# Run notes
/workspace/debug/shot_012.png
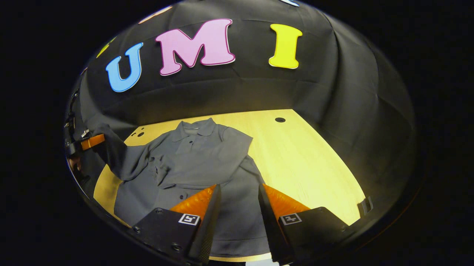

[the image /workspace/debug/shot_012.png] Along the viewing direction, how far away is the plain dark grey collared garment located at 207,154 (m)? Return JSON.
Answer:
{"value_m": 0.382}
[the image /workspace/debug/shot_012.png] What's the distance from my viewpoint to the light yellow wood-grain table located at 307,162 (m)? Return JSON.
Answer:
{"value_m": 0.310}
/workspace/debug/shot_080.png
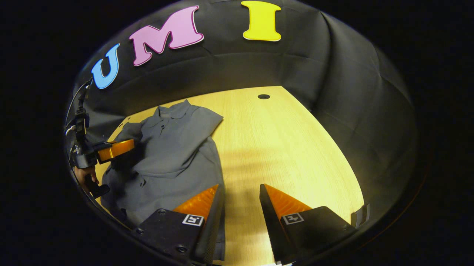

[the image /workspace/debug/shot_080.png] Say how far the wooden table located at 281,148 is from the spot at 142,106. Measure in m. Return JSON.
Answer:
{"value_m": 0.812}
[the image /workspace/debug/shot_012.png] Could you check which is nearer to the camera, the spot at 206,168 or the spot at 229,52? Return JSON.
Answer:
{"value": "spot at 206,168"}
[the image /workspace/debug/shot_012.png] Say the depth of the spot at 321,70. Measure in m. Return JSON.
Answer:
{"value_m": 0.449}
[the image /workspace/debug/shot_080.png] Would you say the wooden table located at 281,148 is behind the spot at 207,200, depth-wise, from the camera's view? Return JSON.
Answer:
{"value": true}
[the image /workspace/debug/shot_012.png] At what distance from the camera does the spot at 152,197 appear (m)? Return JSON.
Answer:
{"value_m": 0.239}
